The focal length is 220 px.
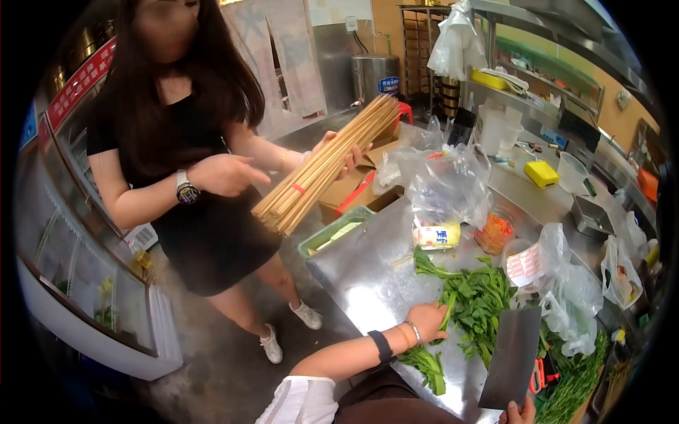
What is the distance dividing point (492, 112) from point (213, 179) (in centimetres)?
84.8

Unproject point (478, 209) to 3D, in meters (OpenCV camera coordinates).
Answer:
(0.381, -0.015, 0.528)

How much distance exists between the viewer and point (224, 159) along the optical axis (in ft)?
1.096

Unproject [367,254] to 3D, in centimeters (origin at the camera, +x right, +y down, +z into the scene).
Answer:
(6.8, 11.6, 62.1)

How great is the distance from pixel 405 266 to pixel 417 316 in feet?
0.657

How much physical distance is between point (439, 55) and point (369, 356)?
2.541 feet

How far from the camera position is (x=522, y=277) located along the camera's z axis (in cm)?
44.9

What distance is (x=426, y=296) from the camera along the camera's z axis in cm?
51.7

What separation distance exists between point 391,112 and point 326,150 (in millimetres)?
201

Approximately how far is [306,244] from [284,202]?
0.628 metres

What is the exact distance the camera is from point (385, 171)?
4.411ft

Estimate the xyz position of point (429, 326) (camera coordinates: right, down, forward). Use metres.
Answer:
(0.176, 0.231, 0.379)

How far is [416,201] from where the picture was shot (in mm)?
605

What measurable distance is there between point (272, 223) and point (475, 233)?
61.8 cm

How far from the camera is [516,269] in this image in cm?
46.8

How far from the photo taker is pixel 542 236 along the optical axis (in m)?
0.384

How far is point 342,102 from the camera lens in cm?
293.3

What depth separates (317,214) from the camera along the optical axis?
1601 millimetres
